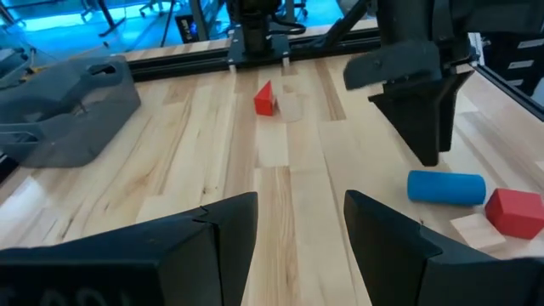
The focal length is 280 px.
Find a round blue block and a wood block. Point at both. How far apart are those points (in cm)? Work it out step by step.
Round blue block: pixel (435, 187), depth ≈ 26.3 cm
Wood block: pixel (290, 106), depth ≈ 43.4 cm
Offset in the image plane ≈ 16.9 cm
Depth offset = 43.4 - 26.3 = 17.1 cm
Total distance = √(offset in the image plane² + depth offset²) = √(16.9² + 17.1²) = 24.0 cm
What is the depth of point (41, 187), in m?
0.366
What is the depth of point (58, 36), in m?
3.798
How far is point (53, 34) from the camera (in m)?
3.920
